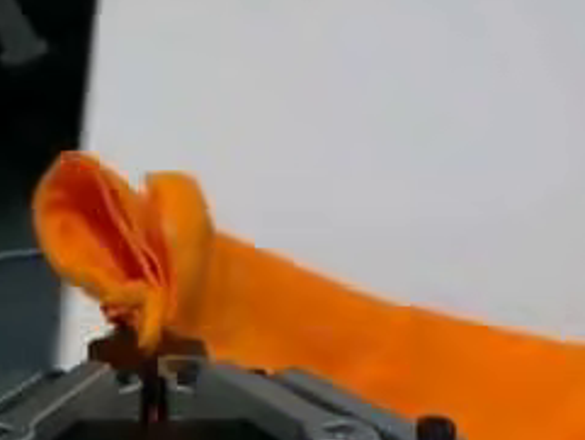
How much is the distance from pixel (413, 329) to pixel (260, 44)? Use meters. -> I get 0.250 meters.
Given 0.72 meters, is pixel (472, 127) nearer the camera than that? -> yep
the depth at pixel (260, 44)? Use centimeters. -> Depth: 50.7 centimeters.
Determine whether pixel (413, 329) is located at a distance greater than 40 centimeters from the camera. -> nope
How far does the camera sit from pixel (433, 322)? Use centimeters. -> 32.1 centimeters.
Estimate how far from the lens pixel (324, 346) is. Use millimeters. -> It's 301 millimeters away.
